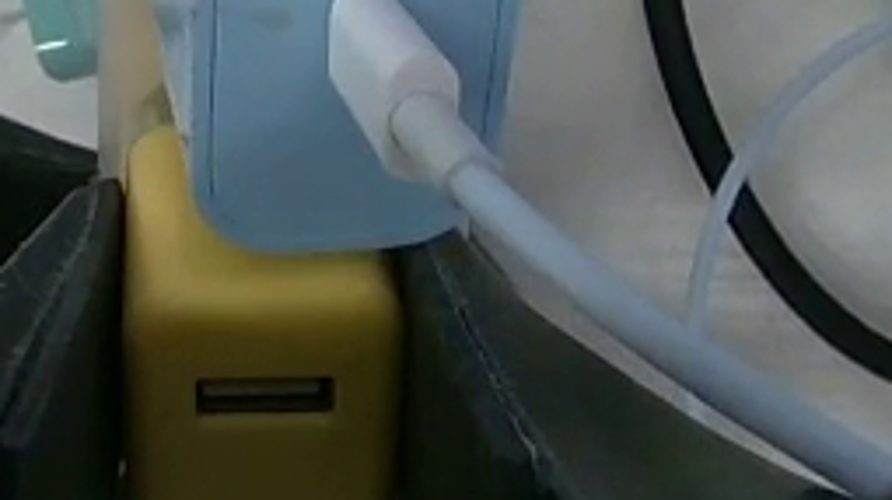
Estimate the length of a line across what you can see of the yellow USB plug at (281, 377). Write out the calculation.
True size ≈ 2.4 cm
Edge pixels: (127, 377), (397, 377)
Size in the image = 397 − 127 = 270 px
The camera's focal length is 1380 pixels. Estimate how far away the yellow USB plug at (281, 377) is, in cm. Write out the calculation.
Distance from the camera = focal length × true size / size in the image = 1380 × 2.4 / 270 = 12.3 cm
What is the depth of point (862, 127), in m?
0.249
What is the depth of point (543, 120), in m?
0.274
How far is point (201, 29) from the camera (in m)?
0.111
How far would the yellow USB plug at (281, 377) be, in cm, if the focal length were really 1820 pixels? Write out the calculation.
Distance from the camera = focal length × true size / size in the image = 1820 × 2.4 / 270 = 16.2 cm
